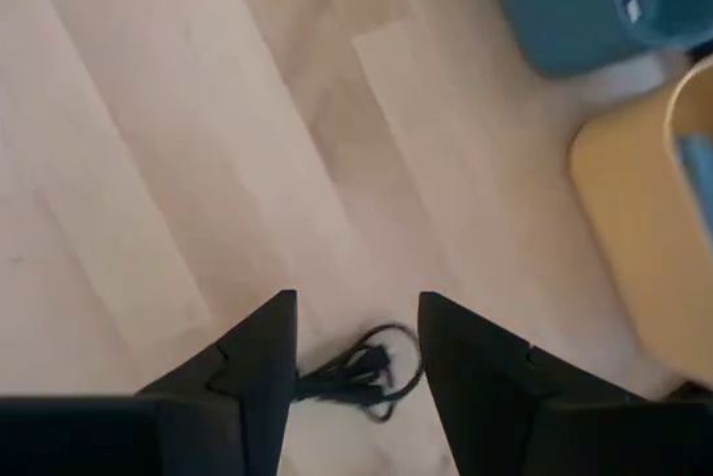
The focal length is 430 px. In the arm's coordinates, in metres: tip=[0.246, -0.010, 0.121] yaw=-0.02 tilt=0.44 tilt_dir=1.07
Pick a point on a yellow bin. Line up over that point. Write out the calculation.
Yellow bin: pixel (638, 200)
Spot straight below the gripper: (289, 275)
Error right in the image ≈ 0.190 m
Error up in the image ≈ 0.043 m
Image right, in the arm's axes = (cos(yaw), sin(yaw)) = (cos(-0.02), sin(-0.02)) = (1.000, -0.020)
Image up, in the arm's axes = (-sin(yaw), cos(yaw)) = (0.020, 1.000)
Move = error right × image right + error up × image up = 0.190 × (1.000, -0.020) + 0.043 × (0.020, 1.000) = (0.191, 0.039) m
Goal = tip + move = (0.246, -0.010) + (0.191, 0.039) = (0.437, 0.029) m
Distance to move = √(0.191² + 0.039²) = 0.195 m
Lined up before the move (within 0.02 m)? 0.195 ≥ 0.02, so no
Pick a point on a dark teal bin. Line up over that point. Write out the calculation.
Dark teal bin: pixel (580, 35)
Spot straight below the gripper: (289, 275)
Error right in the image ≈ 0.151 m
Error up in the image ≈ 0.131 m
Image right, in the arm's axes = (cos(yaw), sin(yaw)) = (cos(-0.02), sin(-0.02)) = (1.000, -0.020)
Image up, in the arm's axes = (-sin(yaw), cos(yaw)) = (0.020, 1.000)
Move = error right × image right + error up × image up = 0.151 × (1.000, -0.020) + 0.131 × (0.020, 1.000) = (0.154, 0.128) m
Goal = tip + move = (0.246, -0.010) + (0.154, 0.128) = (0.400, 0.118) m
Distance to move = √(0.154² + 0.128²) = 0.200 m
Lined up before the move (within 0.02 m)? 0.200 ≥ 0.02, so no
